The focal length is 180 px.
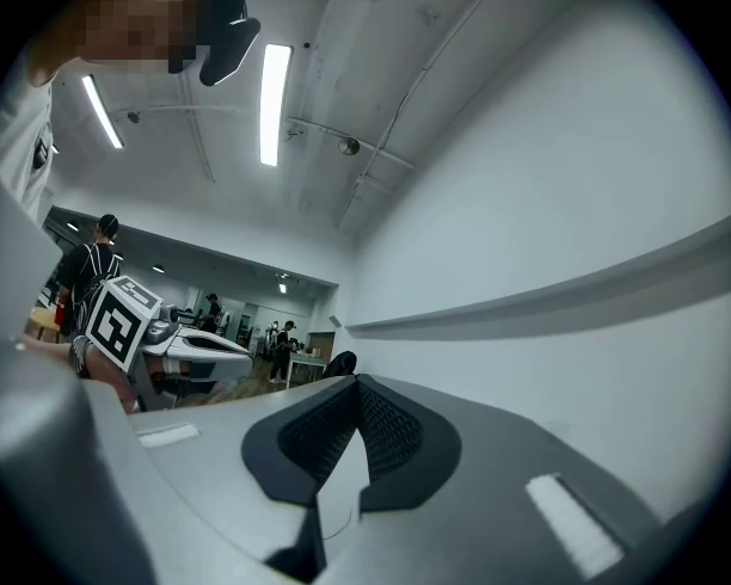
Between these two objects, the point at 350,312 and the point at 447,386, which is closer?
the point at 447,386

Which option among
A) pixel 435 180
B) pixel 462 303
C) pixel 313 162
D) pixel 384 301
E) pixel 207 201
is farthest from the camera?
pixel 207 201

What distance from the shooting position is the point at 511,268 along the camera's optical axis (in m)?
0.639

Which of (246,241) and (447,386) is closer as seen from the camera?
(447,386)

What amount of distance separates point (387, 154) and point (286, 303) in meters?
4.394

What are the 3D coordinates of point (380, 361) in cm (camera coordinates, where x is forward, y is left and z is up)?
(180.4, -15.6, -71.5)

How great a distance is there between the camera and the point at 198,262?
3853 mm

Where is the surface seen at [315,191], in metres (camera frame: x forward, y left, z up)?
(2.523, 0.770, 1.577)

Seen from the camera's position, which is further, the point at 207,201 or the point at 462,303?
the point at 207,201

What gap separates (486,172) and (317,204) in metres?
2.642

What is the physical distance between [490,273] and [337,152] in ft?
7.059

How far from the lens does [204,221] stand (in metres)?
2.257

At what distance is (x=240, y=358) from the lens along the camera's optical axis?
186mm

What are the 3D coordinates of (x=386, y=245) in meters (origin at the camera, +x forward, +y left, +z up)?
(2.009, -0.240, 0.540)

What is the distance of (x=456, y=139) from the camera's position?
1.102m

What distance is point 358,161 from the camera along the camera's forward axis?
1.926 metres

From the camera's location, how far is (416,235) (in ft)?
4.734

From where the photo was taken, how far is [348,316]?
270.9 cm

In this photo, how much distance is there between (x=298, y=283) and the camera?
489.5 cm

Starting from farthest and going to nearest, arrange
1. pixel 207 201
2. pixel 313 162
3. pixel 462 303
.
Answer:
pixel 207 201
pixel 313 162
pixel 462 303

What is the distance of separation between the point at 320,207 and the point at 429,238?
2.291m

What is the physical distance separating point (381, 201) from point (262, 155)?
5.397ft

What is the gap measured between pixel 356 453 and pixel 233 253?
2.966 meters
